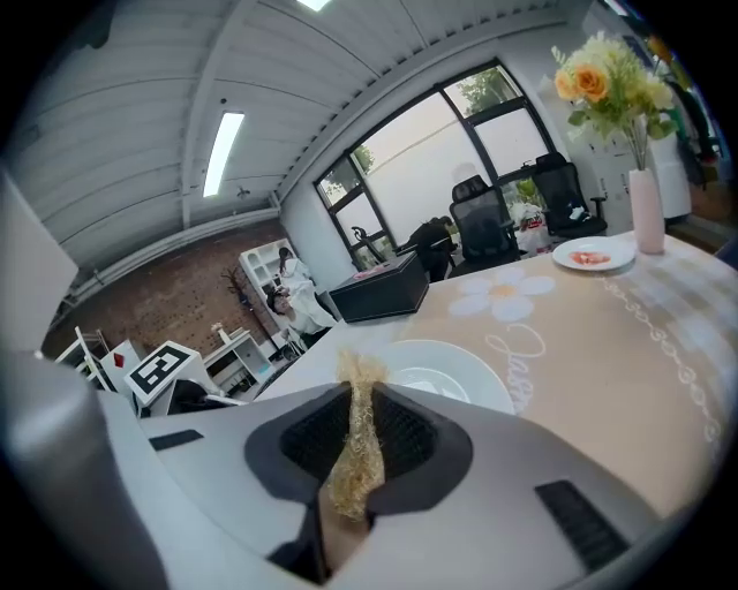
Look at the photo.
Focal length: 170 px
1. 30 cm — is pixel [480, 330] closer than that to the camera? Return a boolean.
true
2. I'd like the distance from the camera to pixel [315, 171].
267 cm
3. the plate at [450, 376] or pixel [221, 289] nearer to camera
the plate at [450, 376]
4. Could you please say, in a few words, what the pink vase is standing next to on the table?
A small white plate
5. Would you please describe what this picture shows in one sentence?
A gripper holds a tan, bristly object over a table with white plates, a black box and a vase of flowers, in a room with office chairs, large windows and a brick wall.
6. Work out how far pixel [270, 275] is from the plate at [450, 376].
340 cm
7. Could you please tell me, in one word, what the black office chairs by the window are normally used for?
Sitting
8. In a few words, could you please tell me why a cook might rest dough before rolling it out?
To relax the gluten
